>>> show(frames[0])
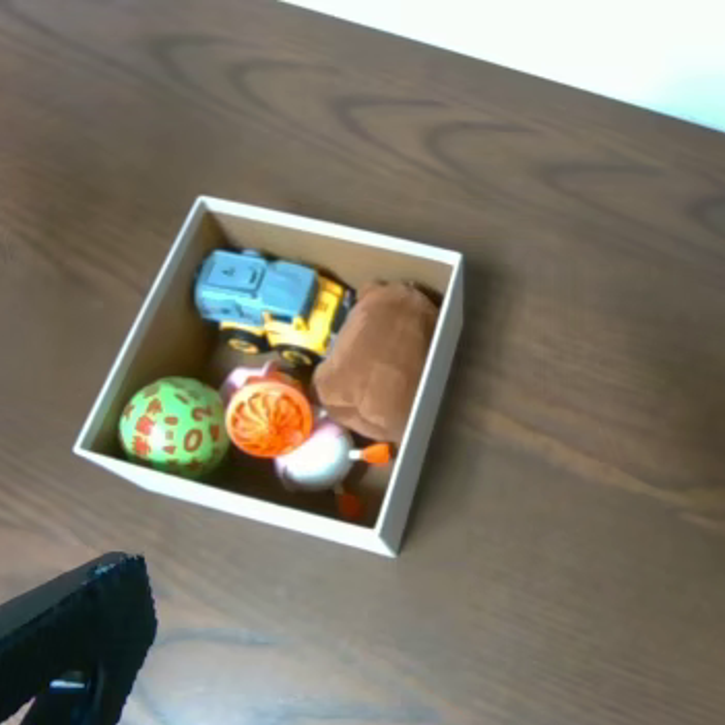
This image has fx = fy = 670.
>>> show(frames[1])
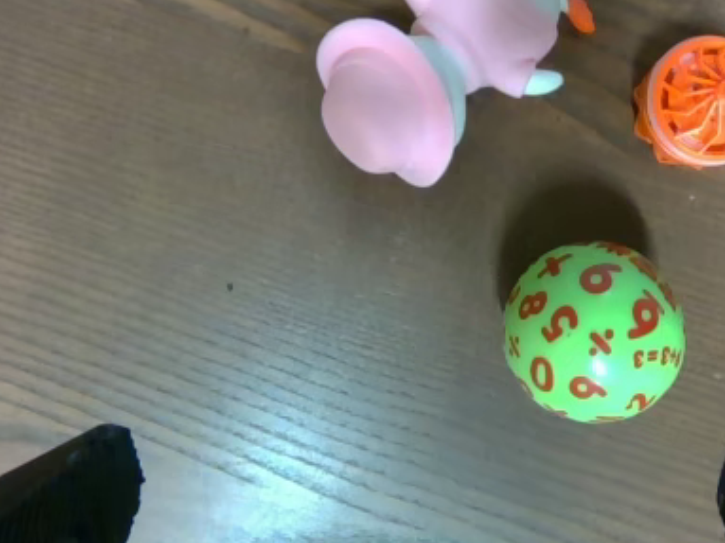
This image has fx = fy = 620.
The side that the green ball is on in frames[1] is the right.
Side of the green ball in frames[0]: left.
